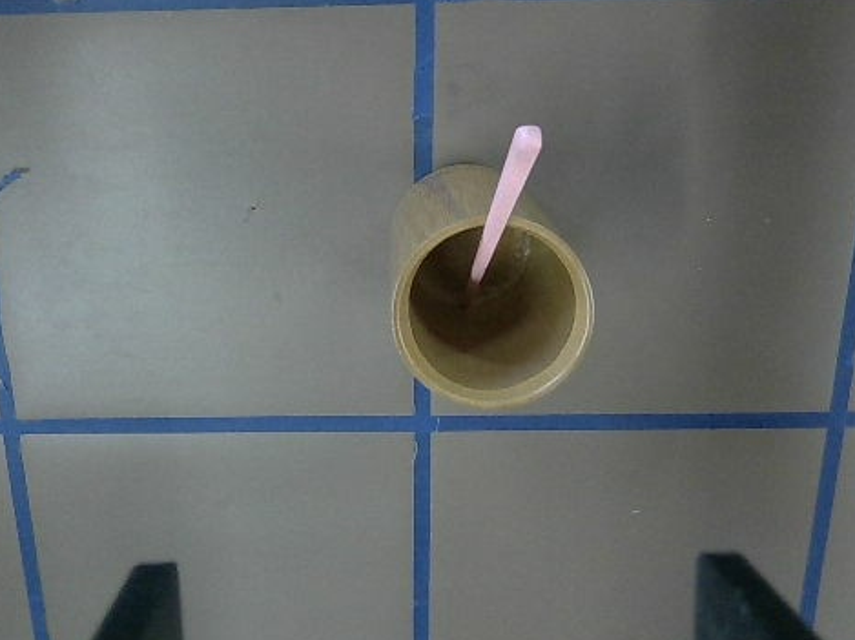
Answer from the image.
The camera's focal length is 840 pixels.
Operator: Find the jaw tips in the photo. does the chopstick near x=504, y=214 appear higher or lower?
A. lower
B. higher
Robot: B. higher
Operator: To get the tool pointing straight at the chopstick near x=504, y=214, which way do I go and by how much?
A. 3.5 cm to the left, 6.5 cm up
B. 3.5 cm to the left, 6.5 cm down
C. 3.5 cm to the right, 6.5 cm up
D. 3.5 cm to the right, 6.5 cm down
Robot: C. 3.5 cm to the right, 6.5 cm up
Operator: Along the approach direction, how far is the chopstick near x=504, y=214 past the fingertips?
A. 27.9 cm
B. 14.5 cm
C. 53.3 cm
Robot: B. 14.5 cm
